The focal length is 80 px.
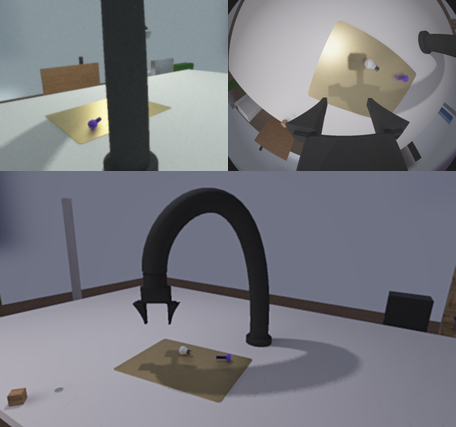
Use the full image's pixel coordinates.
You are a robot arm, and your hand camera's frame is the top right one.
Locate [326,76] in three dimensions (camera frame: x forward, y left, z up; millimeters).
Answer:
(221, 41, 24)

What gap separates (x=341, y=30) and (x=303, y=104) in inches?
9.89

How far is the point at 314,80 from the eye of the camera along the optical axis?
224 mm

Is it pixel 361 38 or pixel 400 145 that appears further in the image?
pixel 400 145

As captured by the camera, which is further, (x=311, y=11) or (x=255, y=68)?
(x=255, y=68)

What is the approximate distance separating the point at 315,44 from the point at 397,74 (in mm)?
257

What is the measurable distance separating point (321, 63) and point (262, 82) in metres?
0.262

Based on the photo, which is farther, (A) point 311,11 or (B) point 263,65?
(B) point 263,65

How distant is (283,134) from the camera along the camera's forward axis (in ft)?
4.410

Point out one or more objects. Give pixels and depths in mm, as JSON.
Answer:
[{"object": "bulb", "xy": [371, 64], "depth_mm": 186}, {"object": "bolt", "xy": [402, 78], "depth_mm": 210}, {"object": "block", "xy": [283, 123], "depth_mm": 267}]

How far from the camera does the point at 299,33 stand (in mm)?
173

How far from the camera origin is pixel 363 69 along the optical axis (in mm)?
216

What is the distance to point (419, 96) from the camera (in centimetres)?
26.4

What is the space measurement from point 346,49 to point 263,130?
7.366ft

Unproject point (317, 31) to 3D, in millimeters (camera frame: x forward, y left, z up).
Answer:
(175, 63, 140)

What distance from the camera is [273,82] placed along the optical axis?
22.4 cm

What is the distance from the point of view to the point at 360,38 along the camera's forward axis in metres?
0.183

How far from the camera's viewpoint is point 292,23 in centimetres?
15.9
